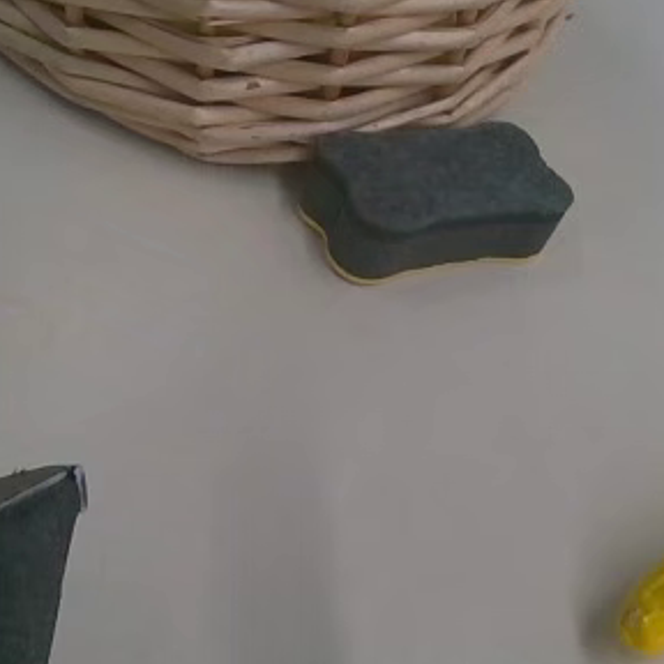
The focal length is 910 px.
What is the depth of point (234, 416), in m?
0.205
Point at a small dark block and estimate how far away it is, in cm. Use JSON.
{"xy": [402, 201], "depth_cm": 21.9}
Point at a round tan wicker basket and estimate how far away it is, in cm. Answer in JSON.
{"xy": [238, 33], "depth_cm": 20.2}
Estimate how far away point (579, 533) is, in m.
0.209
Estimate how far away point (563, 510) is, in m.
0.212
